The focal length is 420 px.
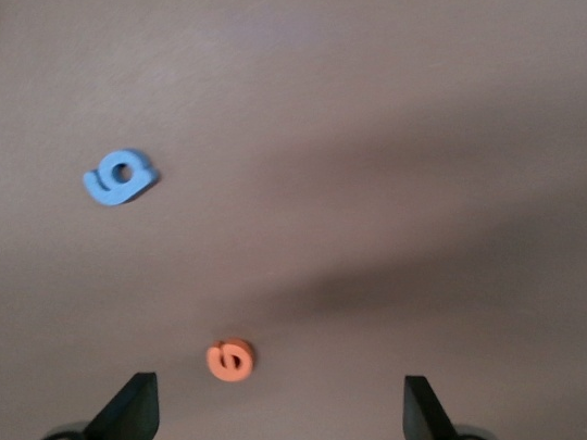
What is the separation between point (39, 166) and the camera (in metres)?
0.235

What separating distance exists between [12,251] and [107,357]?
0.083 m

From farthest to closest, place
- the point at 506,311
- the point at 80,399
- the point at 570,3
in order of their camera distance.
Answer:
the point at 80,399 → the point at 506,311 → the point at 570,3

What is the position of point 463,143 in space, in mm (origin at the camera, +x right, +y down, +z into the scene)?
(90, -40, 218)

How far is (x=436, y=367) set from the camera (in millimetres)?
252

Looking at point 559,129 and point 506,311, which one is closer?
point 559,129

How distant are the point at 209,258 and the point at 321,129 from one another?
9.5cm

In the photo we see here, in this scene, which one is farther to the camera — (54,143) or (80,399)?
(80,399)

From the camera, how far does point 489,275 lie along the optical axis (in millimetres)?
235

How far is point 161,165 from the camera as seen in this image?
0.757 ft

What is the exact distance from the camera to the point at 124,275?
248 millimetres

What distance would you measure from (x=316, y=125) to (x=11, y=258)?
0.629 feet

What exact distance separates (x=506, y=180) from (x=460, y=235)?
3.8 centimetres

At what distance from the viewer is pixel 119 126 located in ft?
0.744

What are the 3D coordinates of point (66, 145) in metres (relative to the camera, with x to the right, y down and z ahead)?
(-0.121, -0.040, 0.231)

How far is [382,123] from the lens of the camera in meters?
0.218

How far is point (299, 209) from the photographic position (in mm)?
232

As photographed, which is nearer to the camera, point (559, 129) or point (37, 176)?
point (559, 129)

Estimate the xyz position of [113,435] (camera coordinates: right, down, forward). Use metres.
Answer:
(-0.050, 0.060, 0.118)

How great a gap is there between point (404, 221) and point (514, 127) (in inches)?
2.93

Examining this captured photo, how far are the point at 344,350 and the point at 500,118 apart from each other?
157mm

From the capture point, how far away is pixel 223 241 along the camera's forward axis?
23.9 centimetres

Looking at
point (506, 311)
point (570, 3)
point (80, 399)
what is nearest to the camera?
point (570, 3)
